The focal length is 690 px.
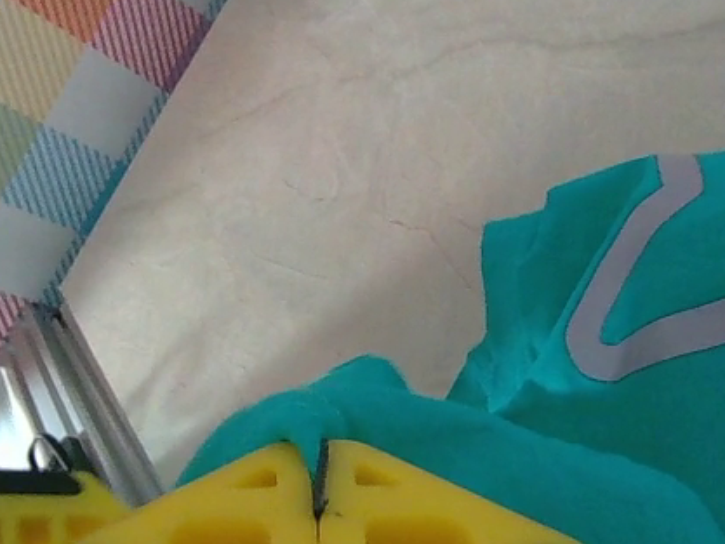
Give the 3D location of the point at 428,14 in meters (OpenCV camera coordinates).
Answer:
(0.042, -0.165, 0.431)

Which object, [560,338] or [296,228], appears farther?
[296,228]

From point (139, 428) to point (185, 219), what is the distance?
0.537ft

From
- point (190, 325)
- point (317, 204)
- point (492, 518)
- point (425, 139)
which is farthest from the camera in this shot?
point (190, 325)

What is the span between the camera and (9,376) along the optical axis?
2.147 ft

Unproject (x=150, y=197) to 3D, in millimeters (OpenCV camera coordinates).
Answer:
(-188, -66, 589)

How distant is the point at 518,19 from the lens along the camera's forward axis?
0.383 meters

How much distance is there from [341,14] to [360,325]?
24.4 centimetres

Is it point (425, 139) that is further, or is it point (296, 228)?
point (296, 228)

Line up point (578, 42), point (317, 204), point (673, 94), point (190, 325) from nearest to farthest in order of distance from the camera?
point (673, 94) < point (578, 42) < point (317, 204) < point (190, 325)

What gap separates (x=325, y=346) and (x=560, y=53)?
0.671 ft

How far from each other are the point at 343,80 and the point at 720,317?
1.067ft

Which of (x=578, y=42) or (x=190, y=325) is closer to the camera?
(x=578, y=42)

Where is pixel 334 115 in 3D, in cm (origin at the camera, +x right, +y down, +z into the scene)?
(-1.9, -10.7, 46.1)

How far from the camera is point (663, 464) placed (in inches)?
8.14

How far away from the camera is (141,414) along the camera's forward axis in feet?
1.615

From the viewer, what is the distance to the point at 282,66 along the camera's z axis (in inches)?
20.48

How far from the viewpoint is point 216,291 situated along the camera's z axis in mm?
483

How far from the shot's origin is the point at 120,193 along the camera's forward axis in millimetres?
629

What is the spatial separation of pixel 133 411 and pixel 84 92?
0.323 metres

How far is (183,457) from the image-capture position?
446 mm

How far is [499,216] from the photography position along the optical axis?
1.148ft

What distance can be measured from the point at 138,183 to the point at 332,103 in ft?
0.785
